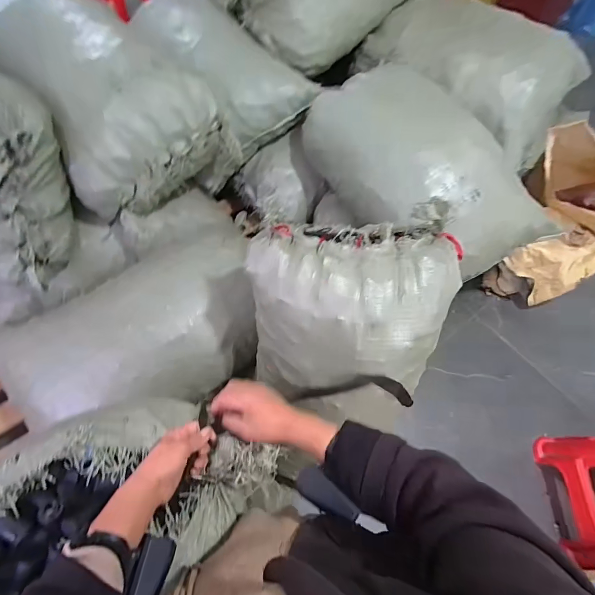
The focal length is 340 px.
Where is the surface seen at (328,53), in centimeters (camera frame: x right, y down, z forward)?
(11.6, -92.7, 134.6)

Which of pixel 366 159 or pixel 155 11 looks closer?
pixel 366 159

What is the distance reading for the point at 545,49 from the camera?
116.3 cm

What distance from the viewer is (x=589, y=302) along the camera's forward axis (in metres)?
1.629

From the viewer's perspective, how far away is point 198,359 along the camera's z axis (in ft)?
3.145

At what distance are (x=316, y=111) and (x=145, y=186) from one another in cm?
65.0

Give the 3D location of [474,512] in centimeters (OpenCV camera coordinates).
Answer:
(14.2, 17.3, 26.8)

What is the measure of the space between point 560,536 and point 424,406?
0.610 metres

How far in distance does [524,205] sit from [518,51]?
1.848ft

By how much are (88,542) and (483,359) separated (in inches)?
62.53

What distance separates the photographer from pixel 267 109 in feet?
4.019

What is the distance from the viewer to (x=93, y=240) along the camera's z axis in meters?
1.047

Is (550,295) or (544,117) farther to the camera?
(550,295)

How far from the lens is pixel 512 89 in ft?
4.008

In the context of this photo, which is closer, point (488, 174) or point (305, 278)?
point (305, 278)

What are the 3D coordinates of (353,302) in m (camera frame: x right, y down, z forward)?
(0.101, 0.010, 0.628)

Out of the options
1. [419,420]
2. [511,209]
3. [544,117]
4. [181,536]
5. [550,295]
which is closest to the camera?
[181,536]

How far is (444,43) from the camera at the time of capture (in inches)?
50.91

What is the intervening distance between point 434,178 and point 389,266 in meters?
0.478

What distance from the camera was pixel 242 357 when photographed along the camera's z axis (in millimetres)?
976

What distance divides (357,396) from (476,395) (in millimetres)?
991

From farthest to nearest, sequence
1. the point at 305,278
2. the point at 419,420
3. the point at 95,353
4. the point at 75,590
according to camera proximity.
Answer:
the point at 419,420 > the point at 95,353 > the point at 305,278 > the point at 75,590

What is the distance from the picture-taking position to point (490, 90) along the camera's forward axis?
1.236 m
